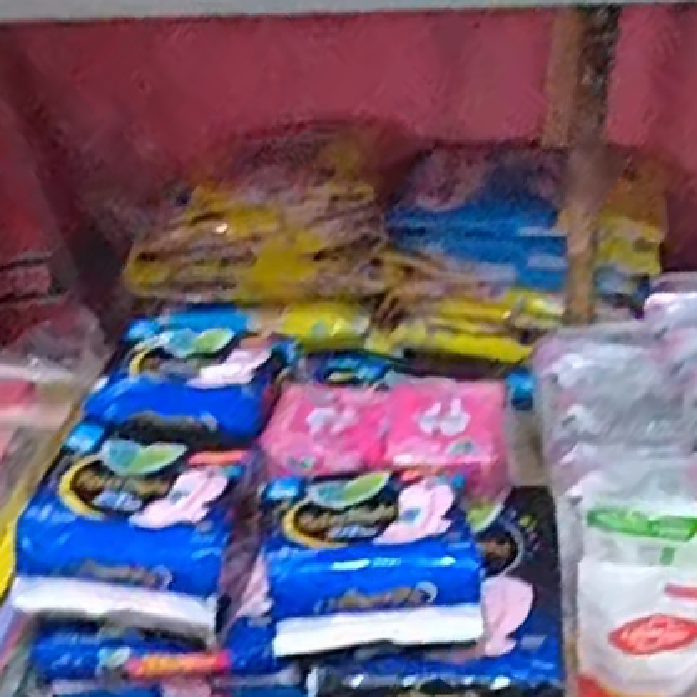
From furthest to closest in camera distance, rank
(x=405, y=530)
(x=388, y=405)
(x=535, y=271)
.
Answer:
(x=535, y=271) > (x=388, y=405) > (x=405, y=530)

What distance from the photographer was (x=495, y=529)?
28.59 inches

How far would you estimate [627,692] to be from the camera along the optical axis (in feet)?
1.946

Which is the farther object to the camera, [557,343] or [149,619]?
[557,343]

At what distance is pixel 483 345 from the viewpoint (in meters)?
0.865

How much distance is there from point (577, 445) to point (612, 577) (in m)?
0.120

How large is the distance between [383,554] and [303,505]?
0.065 m

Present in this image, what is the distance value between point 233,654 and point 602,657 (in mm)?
219

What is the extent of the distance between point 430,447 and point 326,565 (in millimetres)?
132

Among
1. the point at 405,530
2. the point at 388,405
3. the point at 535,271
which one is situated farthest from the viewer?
the point at 535,271

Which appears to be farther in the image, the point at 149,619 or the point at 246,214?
the point at 246,214

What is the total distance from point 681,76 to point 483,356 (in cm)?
26.7

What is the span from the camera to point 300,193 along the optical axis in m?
0.817

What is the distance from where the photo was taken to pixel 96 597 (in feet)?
2.048

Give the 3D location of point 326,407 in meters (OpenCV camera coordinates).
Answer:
(-0.015, 0.042, 0.745)

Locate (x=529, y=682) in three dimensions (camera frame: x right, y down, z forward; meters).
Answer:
(0.104, 0.193, 0.597)

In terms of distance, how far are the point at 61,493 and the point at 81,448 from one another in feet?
0.183

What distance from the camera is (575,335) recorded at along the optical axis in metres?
0.769

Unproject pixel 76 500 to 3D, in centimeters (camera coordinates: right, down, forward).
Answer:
(-16.2, 9.1, 63.8)

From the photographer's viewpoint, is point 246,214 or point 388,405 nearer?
point 388,405

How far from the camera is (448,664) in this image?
0.613 meters

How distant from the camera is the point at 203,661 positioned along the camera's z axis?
63.6 cm

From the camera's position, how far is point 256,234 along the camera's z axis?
84.0 cm
